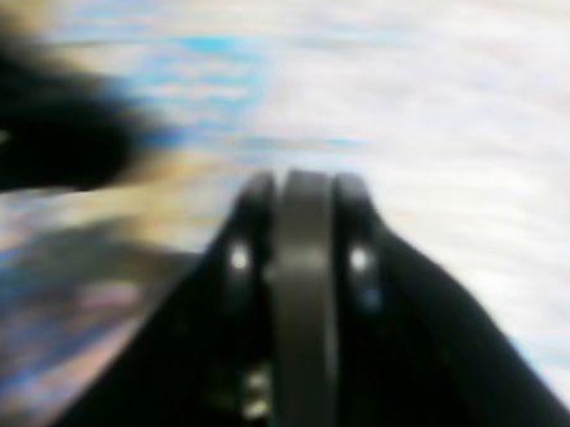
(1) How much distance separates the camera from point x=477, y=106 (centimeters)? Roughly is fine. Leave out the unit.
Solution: 36
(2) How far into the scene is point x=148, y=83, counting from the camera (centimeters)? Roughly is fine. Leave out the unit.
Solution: 44
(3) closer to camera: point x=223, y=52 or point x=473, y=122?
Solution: point x=473, y=122
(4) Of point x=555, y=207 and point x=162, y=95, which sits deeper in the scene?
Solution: point x=162, y=95
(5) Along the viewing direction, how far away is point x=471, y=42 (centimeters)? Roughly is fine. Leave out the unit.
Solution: 38
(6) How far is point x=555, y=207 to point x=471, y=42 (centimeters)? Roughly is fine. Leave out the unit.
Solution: 11
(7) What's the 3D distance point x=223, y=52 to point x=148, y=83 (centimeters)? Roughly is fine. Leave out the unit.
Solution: 5
